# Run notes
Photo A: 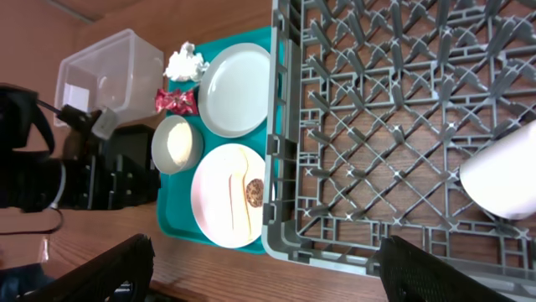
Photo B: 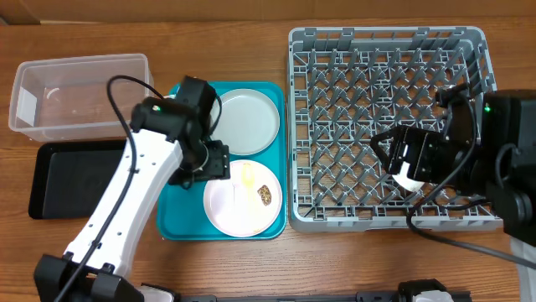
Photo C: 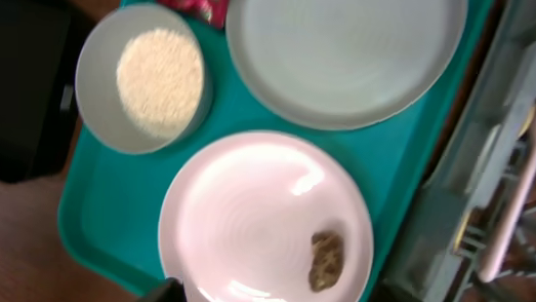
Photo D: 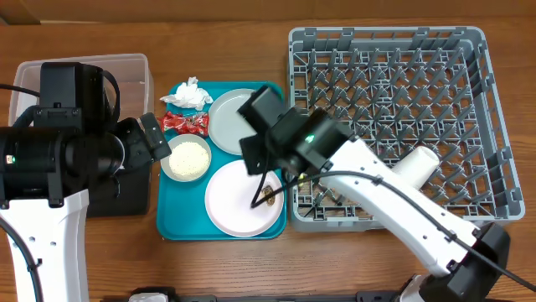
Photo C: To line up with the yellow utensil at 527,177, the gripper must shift right.
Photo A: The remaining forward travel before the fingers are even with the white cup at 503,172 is 6.1 inches.
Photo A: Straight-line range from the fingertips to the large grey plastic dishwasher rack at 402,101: 14.0 inches.
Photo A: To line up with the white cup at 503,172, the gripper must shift right.
